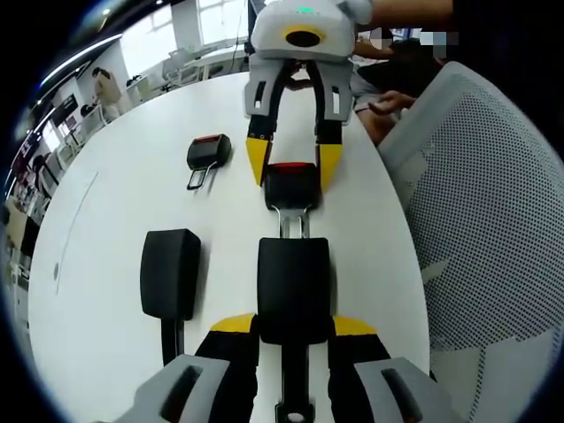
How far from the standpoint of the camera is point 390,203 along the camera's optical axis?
0.600 feet

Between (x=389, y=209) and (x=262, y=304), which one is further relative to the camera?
(x=389, y=209)

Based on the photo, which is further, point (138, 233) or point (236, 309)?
point (138, 233)

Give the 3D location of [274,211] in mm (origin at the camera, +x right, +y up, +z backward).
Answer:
(-7, 0, -182)

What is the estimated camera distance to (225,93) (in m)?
0.388

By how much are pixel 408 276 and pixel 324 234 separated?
0.093 meters

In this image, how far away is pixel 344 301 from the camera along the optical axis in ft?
0.437

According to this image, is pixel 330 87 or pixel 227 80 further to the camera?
pixel 227 80

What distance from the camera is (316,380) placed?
98 millimetres

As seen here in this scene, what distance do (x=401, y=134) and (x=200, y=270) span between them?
282mm

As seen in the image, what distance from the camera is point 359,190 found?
19.4 centimetres

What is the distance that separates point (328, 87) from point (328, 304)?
0.598 ft

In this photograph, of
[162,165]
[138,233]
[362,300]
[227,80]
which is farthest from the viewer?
[227,80]

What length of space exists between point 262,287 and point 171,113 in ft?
1.526

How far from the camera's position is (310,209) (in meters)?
0.182

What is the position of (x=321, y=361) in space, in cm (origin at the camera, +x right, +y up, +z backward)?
(3.0, -11.4, -10.7)

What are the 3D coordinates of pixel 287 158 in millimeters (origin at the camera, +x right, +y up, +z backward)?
(6, 64, -223)

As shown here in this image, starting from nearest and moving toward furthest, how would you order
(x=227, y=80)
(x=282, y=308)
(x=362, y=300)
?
(x=282, y=308) < (x=362, y=300) < (x=227, y=80)

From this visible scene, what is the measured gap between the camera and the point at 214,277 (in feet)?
0.487

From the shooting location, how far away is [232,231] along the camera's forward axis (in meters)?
0.172

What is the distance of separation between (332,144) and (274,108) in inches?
2.62

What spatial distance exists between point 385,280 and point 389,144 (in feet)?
0.607

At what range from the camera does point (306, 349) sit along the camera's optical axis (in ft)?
0.339
